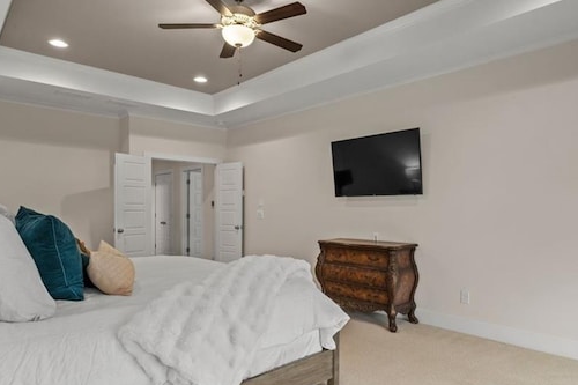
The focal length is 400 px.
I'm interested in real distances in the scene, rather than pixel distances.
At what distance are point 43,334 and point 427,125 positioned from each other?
12.0ft

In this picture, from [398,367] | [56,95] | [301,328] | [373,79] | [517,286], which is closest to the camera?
[301,328]

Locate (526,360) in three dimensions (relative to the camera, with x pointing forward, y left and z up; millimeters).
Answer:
(2973, -1826, -1287)

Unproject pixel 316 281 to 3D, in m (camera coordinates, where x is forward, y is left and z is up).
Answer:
(5.16, -0.36, -1.16)

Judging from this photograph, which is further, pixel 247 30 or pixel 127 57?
pixel 127 57

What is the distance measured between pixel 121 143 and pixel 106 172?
47 cm

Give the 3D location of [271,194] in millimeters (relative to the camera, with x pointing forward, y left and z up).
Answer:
(5880, 254, -39)

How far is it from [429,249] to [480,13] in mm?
2155

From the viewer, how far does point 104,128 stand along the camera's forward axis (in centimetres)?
593

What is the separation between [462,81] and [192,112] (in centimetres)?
365

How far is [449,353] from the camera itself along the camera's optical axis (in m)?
3.14

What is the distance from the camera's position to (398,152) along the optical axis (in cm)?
421

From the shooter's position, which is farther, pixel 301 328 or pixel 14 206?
pixel 14 206

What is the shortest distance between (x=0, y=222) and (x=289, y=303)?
4.67 feet

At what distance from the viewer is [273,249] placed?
5822 millimetres

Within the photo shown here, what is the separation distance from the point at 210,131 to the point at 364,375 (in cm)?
485

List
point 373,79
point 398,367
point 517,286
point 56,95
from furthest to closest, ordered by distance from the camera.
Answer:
point 56,95, point 373,79, point 517,286, point 398,367

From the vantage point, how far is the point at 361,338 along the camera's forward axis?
3517 millimetres

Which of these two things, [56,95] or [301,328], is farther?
[56,95]

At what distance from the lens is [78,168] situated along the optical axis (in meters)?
5.66

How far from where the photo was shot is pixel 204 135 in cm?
651

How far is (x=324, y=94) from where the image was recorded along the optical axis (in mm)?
4823

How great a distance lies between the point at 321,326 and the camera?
2.29 metres
